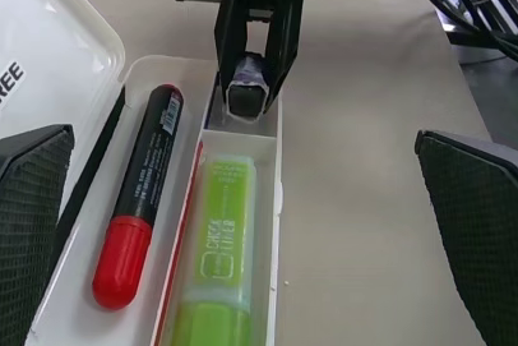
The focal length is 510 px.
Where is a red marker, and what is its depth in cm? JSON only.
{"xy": [118, 273], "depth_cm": 18.4}
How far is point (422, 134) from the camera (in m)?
0.103
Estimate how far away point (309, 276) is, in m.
0.199
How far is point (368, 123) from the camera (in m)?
0.278
